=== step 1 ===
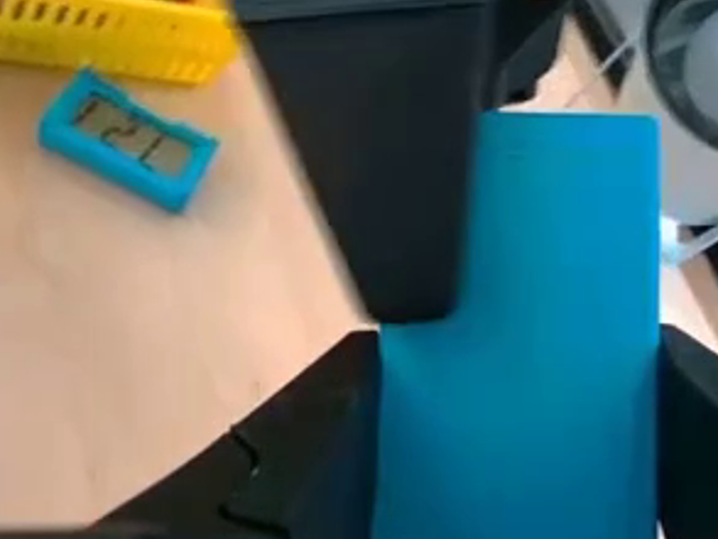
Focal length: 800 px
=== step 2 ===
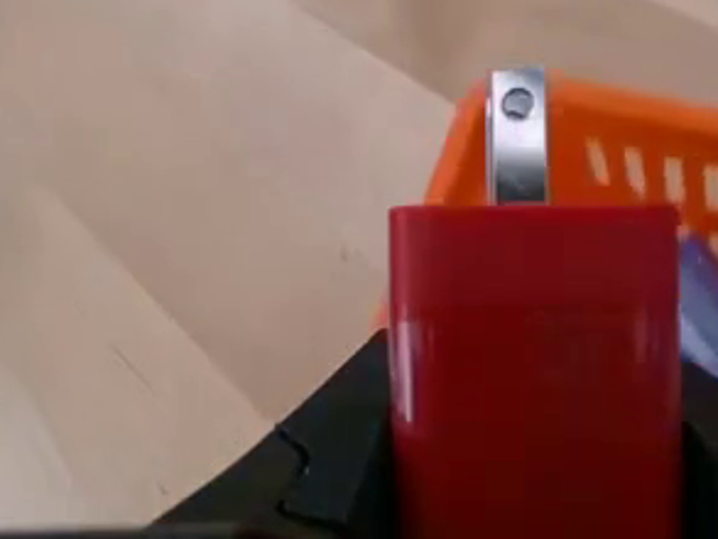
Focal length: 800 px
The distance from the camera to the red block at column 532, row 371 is 0.072 meters.
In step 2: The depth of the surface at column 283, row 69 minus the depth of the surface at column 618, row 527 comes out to 0.164 meters.
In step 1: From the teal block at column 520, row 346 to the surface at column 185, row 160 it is 0.266 meters.
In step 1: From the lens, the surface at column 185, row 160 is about 0.336 meters away.
